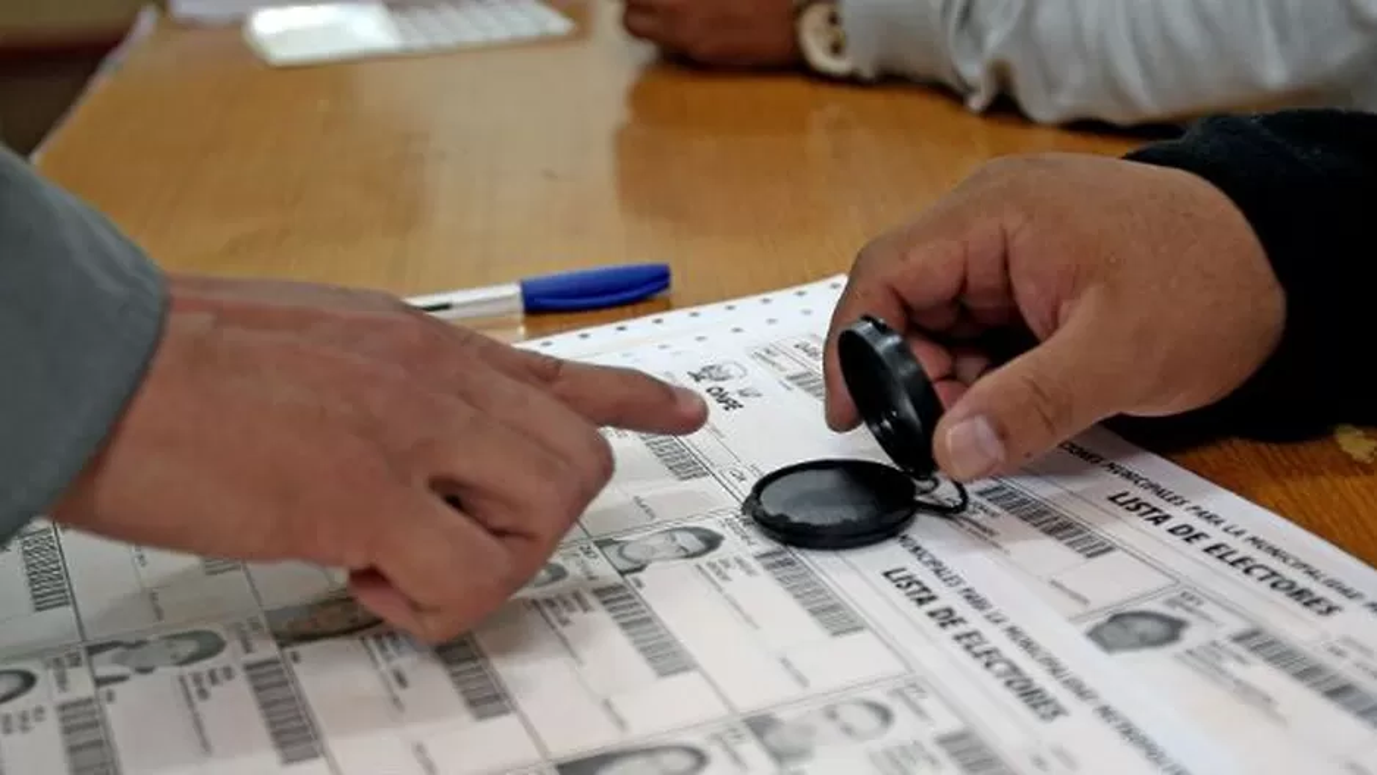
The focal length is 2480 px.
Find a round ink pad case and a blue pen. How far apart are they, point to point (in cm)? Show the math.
Round ink pad case: at (860, 482), depth: about 72.2 cm
Blue pen: at (551, 294), depth: about 90.6 cm
Difference across the image: about 11.8 cm
Depth difference = 90.6 - 72.2 = 18.4 cm
Total distance = sqrt(difference across the image^2 + depth difference^2) = sqrt(11.8^2 + 18.4^2) = 21.9 cm
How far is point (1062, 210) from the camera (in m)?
0.746
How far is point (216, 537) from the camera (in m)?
0.616
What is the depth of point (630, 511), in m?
0.726
